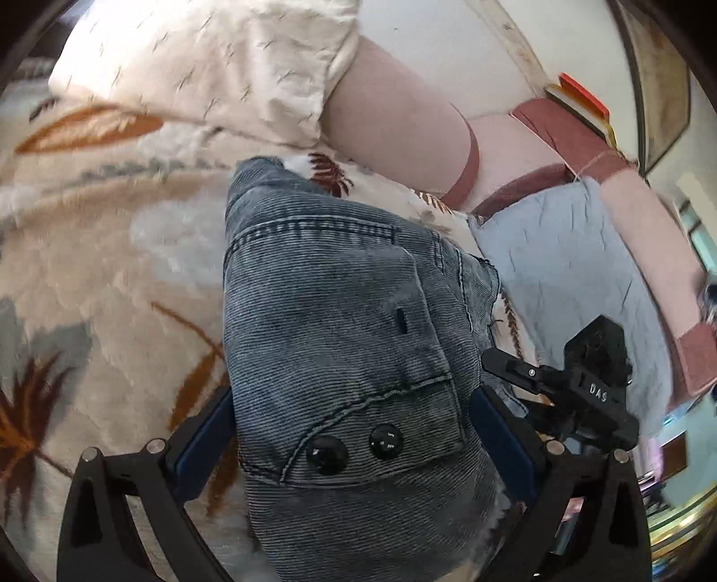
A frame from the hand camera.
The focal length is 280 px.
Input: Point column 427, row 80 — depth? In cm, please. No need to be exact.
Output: 54 cm
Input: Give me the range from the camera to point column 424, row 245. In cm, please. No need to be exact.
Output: 16 cm
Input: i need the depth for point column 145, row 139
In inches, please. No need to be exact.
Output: 6 in
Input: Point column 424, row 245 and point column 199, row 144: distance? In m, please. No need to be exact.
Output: 0.22 m
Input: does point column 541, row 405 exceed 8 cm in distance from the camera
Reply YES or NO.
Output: YES
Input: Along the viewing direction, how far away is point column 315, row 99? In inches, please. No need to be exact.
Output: 9 in
